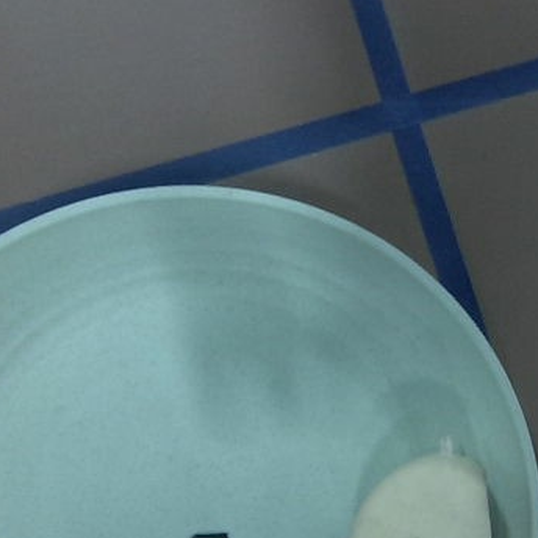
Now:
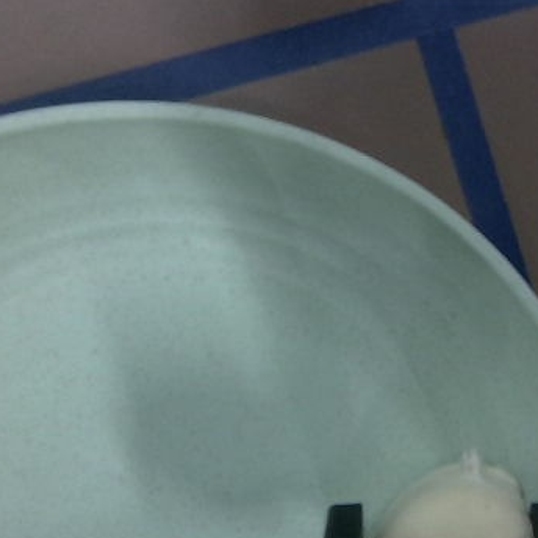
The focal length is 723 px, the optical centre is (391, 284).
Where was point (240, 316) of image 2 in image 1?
[258, 337]
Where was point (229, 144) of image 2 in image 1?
[251, 213]
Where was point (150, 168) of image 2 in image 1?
[196, 229]
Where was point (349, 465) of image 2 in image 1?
[340, 451]
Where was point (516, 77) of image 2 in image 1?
[468, 158]
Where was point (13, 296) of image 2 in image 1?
[95, 321]
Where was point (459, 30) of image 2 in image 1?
[424, 124]
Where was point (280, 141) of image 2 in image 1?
[287, 211]
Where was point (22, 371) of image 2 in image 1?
[100, 376]
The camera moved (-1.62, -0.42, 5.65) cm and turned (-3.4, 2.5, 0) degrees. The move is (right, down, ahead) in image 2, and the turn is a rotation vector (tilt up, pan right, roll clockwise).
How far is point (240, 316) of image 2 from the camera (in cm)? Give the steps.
Match in image 1: (258, 337)
Lens distortion: small
Without the rotation = (258, 337) rotated by (3.4, -2.5, 0) degrees = (225, 294)
Parallax in y = 294 − 316 = -22 px
Pixels from centre = 294 − 284 = 10 px
Depth = (focal length × move down − pixels from centre × move ahead) ÷ parallax = (723 × (-0.42) − 10 × 5.65) ÷ (-22) = (-303.66 − 56.5) ÷ (-22) = -360.16 ÷ (-22) = 16.4 cm
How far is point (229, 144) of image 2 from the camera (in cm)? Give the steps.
Match in image 1: (251, 213)
Lens distortion: small
Without the rotation = (251, 213) rotated by (3.4, -2.5, 0) degrees = (217, 168)
Parallax in y = 168 − 144 = 24 px
Pixels from centre = 168 − 284 = -116 px
Depth = (focal length × move down − pixels from centre × move ahead) ÷ parallax = (723 × (-0.42) − (-116) × 5.65) ÷ 24 = (-303.66 − (-655.4)) ÷ 24 = 351.74 ÷ 24 = 14.7 cm
